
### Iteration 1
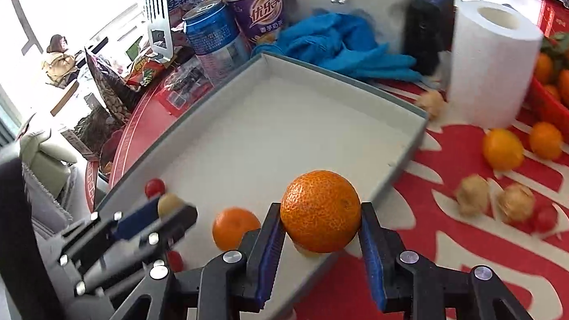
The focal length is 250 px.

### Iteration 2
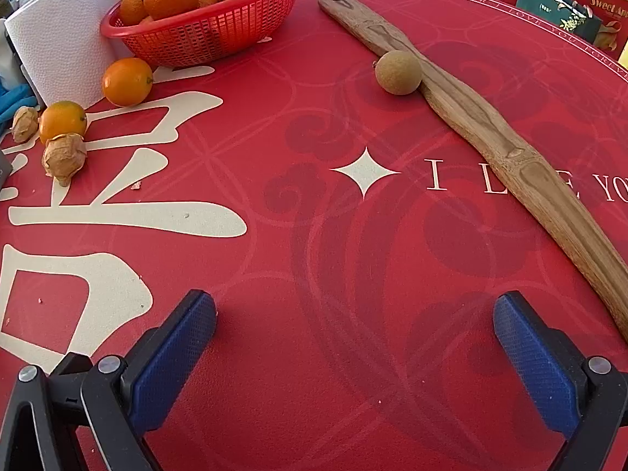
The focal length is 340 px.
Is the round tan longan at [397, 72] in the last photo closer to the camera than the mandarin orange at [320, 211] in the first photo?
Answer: no
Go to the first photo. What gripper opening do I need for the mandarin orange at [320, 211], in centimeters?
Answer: 3.5 centimetres
